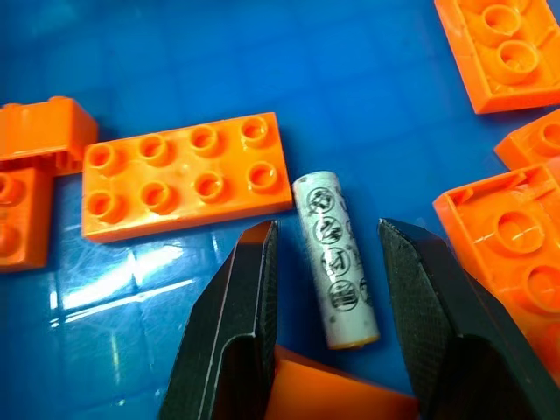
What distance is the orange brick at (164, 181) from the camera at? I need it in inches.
4

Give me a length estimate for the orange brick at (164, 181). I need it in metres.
0.06

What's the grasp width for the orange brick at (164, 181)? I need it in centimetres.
3

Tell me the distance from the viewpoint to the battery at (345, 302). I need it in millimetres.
92

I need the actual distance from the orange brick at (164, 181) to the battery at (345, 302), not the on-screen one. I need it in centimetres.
6

